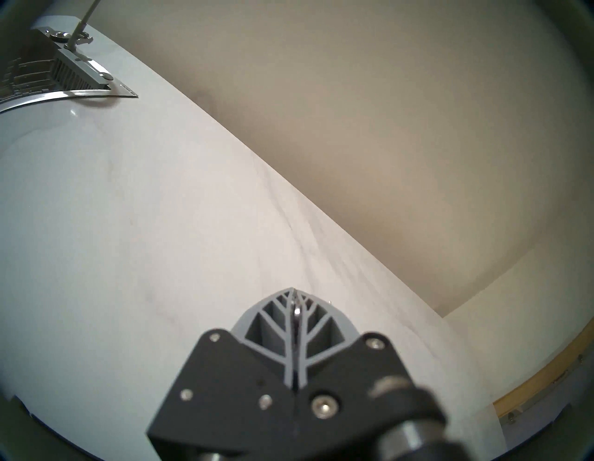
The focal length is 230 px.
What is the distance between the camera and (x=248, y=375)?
0.196 feet

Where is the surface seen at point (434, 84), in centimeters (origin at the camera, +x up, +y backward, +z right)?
(52.7, -72.2, 50.8)

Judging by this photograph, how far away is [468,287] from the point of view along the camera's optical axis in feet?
3.814

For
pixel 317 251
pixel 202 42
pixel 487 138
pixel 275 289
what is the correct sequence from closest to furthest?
1. pixel 275 289
2. pixel 317 251
3. pixel 202 42
4. pixel 487 138

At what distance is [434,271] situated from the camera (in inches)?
43.99

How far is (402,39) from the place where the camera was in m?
0.661

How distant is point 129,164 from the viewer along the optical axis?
0.300 m

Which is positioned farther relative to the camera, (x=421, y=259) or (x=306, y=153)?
(x=421, y=259)

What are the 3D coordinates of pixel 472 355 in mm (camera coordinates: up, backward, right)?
(-647, -987, 911)

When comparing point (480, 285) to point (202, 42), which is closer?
point (202, 42)

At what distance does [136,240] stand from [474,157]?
1.141 meters

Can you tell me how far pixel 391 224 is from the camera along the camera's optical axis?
1.003m

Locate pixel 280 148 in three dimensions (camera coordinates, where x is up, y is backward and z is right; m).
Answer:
(0.317, -0.870, -0.056)

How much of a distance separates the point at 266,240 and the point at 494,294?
4.564 feet

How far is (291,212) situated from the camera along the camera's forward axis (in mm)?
613

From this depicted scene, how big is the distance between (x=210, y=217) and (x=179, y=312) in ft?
0.573

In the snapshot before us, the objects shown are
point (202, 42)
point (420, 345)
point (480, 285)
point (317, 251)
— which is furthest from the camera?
point (480, 285)

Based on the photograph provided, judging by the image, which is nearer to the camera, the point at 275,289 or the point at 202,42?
the point at 275,289

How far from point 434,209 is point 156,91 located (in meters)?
1.116

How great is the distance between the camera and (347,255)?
0.683 metres

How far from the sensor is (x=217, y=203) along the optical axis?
393 millimetres

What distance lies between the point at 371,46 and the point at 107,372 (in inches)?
39.26
